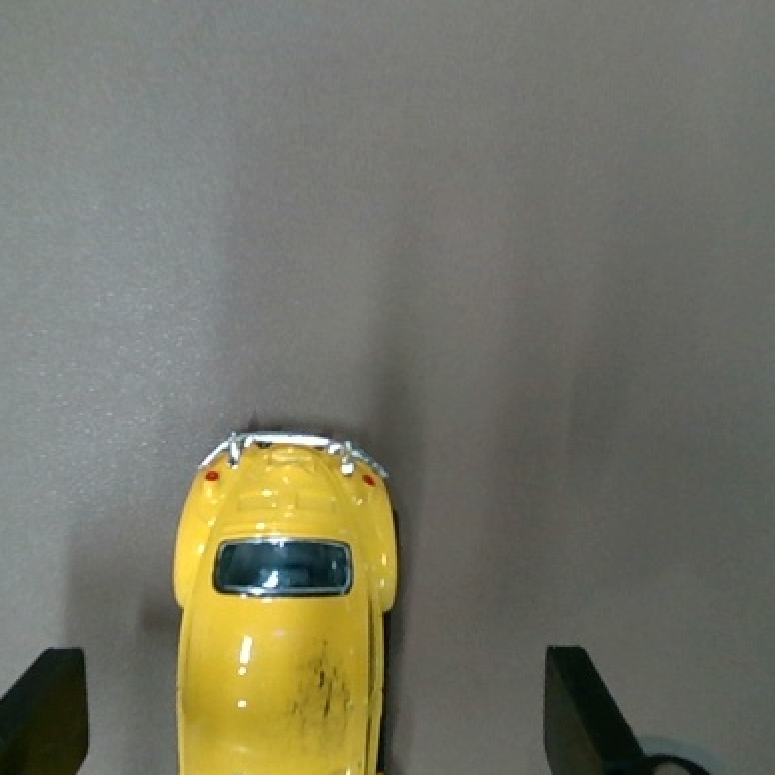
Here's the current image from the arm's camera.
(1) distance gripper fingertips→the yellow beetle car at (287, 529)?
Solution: 4.0cm
